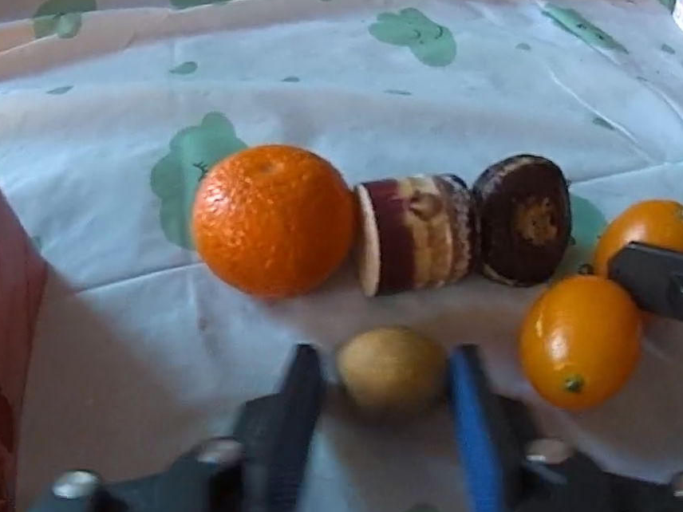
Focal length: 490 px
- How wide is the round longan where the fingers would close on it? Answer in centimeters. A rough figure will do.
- 3 cm
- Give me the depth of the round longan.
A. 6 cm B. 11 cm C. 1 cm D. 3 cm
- B
